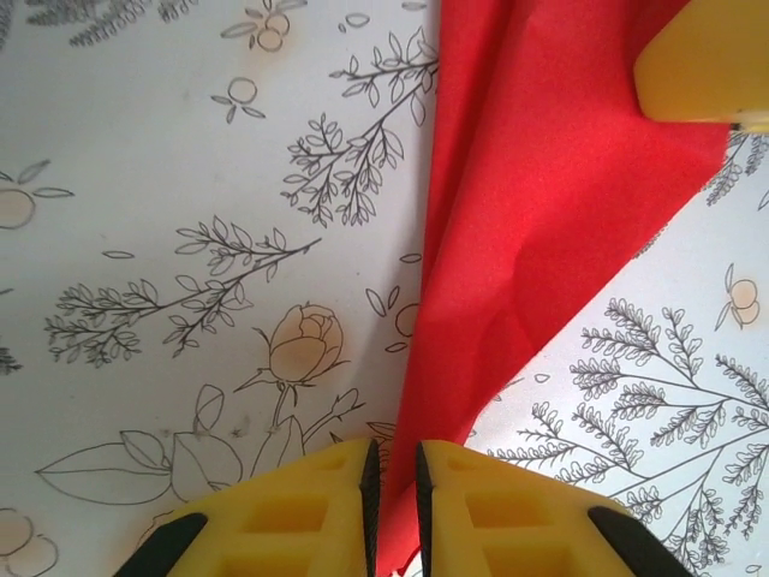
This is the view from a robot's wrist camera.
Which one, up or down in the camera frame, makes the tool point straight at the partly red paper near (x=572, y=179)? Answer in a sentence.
Move up in the image.

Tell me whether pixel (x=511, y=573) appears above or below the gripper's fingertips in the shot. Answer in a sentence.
Pixel (x=511, y=573) appears below the gripper's fingertips in the shot.

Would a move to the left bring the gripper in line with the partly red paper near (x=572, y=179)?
No.

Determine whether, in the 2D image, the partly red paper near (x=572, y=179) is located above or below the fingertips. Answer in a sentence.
The partly red paper near (x=572, y=179) appears above the fingertips in the 2D image.

